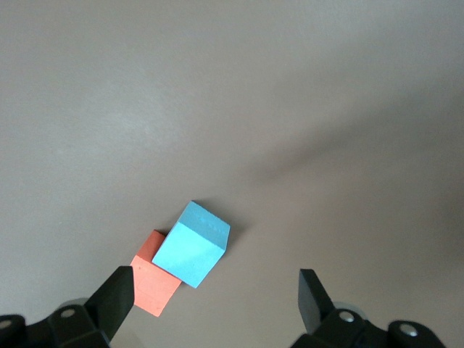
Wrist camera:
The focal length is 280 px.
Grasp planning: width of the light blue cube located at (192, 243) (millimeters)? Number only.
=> 61
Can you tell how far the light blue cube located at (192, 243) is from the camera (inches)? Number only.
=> 11.8
